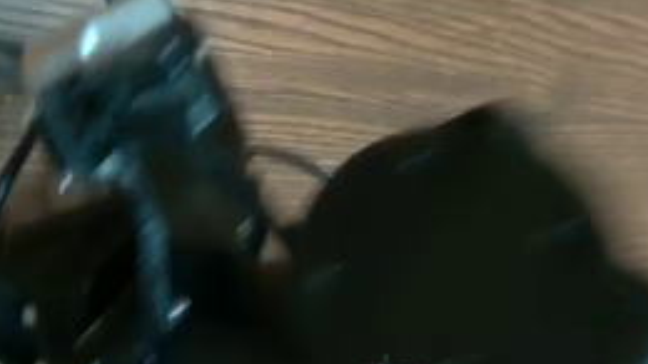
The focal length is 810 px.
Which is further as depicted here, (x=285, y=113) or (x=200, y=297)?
(x=285, y=113)

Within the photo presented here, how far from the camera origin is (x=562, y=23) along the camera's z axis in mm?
542

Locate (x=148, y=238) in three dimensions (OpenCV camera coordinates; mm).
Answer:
(-47, 15, 216)

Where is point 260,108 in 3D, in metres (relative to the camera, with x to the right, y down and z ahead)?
(-0.033, -0.037, 0.407)

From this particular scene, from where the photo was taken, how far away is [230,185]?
233mm

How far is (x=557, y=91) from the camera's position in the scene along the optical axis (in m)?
0.552

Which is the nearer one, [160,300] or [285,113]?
[160,300]

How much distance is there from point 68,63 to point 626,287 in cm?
12.7

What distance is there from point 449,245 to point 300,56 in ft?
0.938

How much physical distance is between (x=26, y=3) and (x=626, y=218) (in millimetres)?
483

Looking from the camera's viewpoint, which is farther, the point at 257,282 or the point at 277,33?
the point at 277,33

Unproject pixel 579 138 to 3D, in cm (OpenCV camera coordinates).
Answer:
(17.8, -3.1, 57.8)

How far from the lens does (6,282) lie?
0.752 ft

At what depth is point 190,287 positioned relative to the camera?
0.217m

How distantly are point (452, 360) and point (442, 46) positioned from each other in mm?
367

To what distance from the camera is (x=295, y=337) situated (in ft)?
0.671

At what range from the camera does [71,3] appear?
0.335 metres

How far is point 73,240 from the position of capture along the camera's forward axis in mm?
227

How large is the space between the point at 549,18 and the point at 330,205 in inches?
16.66

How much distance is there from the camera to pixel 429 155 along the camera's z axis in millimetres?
152

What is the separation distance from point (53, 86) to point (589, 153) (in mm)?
475
